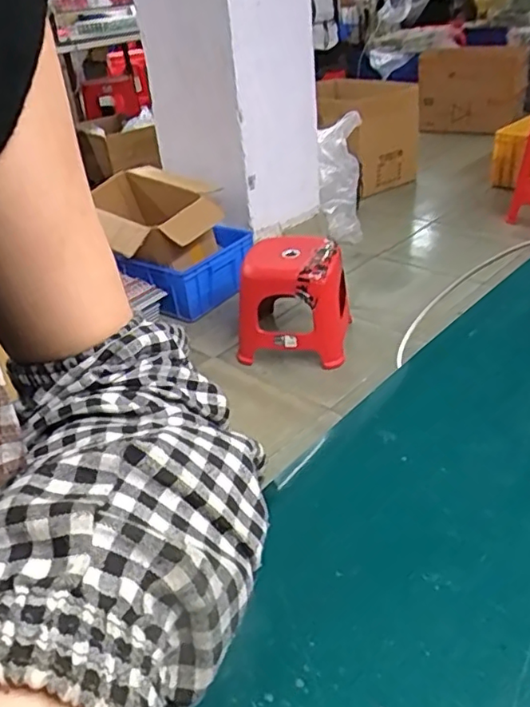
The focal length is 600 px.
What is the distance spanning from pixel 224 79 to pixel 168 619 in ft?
5.58

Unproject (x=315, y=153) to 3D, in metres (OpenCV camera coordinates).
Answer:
(0.172, -0.678, 2.060)

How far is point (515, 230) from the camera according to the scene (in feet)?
6.72

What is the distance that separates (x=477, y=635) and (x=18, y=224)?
0.22 metres

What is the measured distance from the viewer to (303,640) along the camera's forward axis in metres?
0.20

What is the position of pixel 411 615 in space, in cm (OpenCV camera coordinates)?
(5.1, 9.1, 20.7)

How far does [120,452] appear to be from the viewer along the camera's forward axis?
19.0cm

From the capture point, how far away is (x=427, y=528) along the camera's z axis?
23.6 cm

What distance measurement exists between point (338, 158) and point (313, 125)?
5.86 inches

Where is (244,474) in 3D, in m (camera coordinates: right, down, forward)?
(-0.008, 0.045, 0.223)

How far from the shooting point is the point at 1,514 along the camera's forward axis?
167 millimetres

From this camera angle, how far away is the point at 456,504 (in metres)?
0.24

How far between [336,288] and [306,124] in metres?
0.75

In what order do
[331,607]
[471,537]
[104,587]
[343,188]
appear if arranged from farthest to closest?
[343,188] > [471,537] > [331,607] > [104,587]

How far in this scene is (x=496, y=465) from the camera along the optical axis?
262mm

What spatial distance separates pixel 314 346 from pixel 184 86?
0.83 meters

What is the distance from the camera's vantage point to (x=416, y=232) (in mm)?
2536

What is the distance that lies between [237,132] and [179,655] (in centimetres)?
172.1

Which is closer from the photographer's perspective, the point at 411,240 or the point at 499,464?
the point at 499,464

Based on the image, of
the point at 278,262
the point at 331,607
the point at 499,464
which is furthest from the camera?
the point at 278,262

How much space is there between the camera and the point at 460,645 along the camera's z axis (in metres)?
0.20

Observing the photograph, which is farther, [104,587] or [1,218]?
[1,218]
